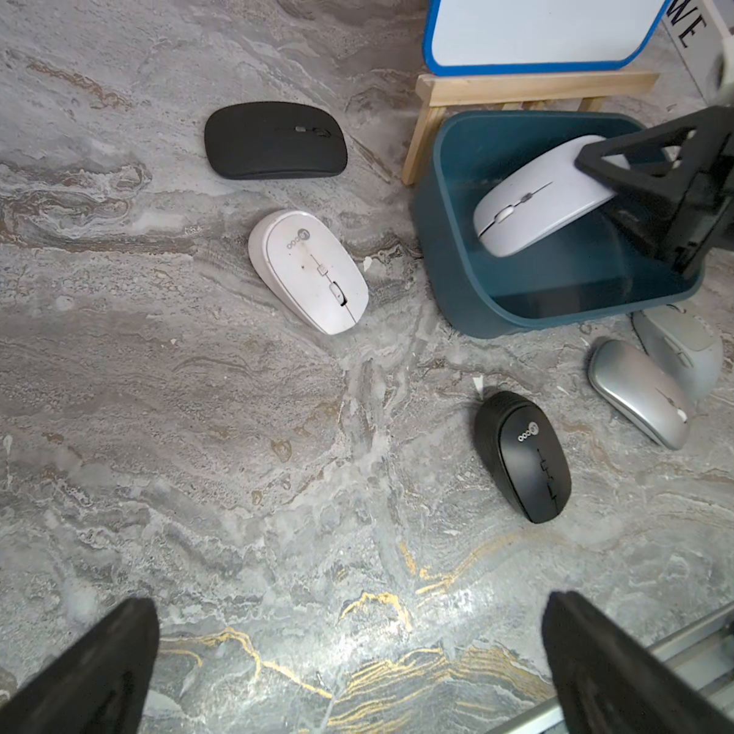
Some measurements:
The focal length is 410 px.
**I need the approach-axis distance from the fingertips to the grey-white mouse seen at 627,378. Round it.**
Roughly 25 cm ahead of the tips.

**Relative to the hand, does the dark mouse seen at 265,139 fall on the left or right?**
left

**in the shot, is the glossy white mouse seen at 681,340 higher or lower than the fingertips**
In the shot, the glossy white mouse seen at 681,340 appears higher than the fingertips.

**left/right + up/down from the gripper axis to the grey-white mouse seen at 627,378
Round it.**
It's 24 cm right and 8 cm down in the gripper's frame.

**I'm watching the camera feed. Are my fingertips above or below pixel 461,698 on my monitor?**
In the picture, the fingertips are above pixel 461,698.

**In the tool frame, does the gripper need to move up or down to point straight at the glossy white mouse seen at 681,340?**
It's down.

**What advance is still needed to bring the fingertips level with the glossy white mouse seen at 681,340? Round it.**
27 cm.

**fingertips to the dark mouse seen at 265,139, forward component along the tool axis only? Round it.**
Looks like 29 cm.

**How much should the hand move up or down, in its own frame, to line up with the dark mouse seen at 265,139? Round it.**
The up/down move of the end effector in its own frame that lines it up with the dark mouse seen at 265,139 is 10 cm up.

